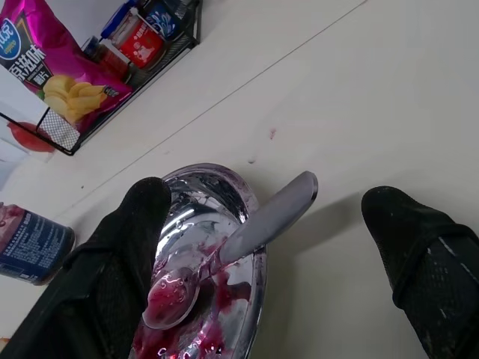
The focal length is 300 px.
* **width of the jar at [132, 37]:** 54 millimetres
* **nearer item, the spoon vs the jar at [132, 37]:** The spoon
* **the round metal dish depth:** 161 millimetres
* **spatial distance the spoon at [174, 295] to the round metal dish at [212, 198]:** 54 millimetres
